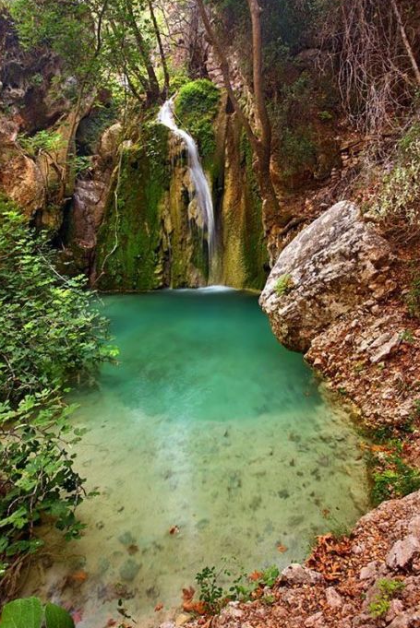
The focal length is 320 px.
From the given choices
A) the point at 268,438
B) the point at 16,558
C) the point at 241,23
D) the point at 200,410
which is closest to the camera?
the point at 16,558

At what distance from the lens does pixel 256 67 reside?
5.46 meters

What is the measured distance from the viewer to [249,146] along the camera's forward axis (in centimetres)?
861

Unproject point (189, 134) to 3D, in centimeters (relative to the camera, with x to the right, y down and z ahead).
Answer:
(-64, -566, 1010)

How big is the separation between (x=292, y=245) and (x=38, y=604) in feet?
15.5

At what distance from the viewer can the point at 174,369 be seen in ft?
16.9

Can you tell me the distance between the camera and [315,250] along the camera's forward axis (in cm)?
441

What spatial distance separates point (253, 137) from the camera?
6120mm

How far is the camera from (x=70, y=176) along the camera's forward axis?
1033 centimetres

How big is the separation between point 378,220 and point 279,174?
10.2ft

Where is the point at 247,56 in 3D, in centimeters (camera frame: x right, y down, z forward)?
(78, -533, 663)

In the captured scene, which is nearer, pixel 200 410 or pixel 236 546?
pixel 236 546

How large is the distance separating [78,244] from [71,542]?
32.9ft

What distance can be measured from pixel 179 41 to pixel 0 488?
15780 mm

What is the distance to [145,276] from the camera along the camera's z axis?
33.8 feet

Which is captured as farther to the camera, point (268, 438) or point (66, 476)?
point (268, 438)

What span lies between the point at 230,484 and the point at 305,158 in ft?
19.1

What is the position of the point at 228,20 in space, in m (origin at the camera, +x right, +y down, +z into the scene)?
(0.39, -6.21, 6.77)

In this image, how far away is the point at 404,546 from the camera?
147 cm

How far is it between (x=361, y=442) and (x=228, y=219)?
293 inches

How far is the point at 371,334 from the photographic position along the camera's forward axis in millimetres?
3727

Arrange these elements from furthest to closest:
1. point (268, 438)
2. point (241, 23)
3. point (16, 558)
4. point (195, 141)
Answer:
point (195, 141)
point (241, 23)
point (268, 438)
point (16, 558)

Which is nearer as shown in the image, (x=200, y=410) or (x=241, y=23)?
(x=200, y=410)
